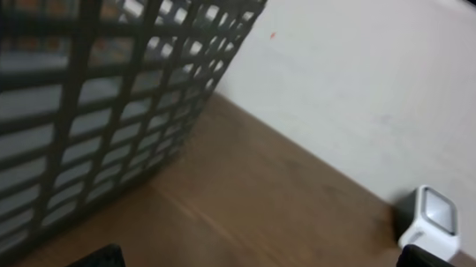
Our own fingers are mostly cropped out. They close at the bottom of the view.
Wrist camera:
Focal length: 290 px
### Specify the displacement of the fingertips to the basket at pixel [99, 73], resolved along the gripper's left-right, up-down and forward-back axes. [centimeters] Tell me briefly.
Approximately 8 cm left, 5 cm up and 7 cm forward.

